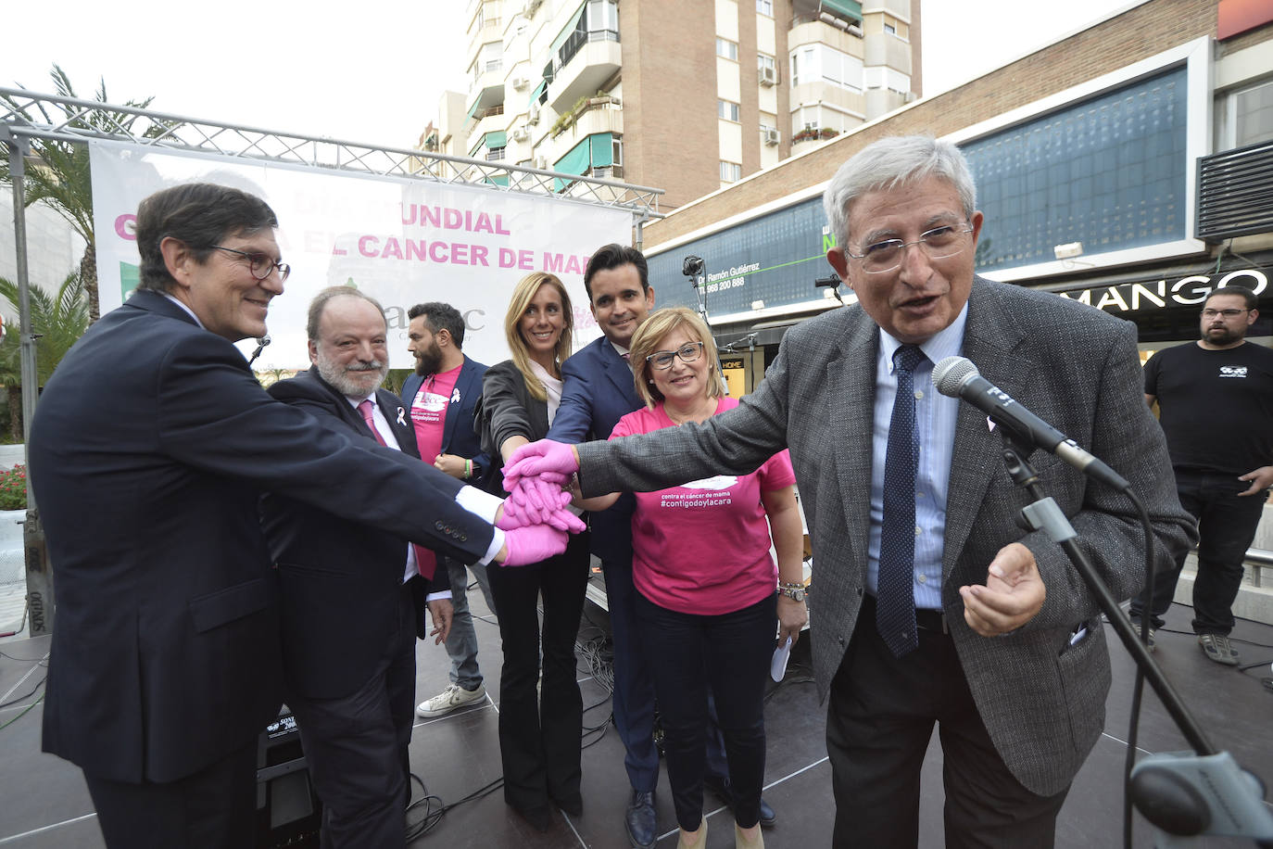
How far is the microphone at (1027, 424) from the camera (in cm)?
88.2
